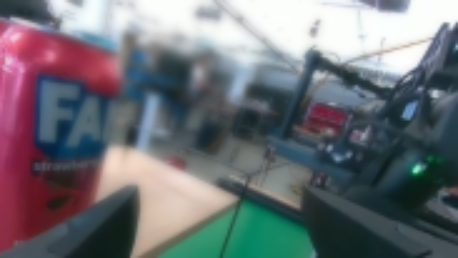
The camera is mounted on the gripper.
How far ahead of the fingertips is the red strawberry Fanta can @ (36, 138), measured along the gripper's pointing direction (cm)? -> about 2.8 centimeters
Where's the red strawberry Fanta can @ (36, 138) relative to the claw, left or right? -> left
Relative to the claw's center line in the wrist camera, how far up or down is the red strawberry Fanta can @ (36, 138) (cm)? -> up 1.5 centimeters
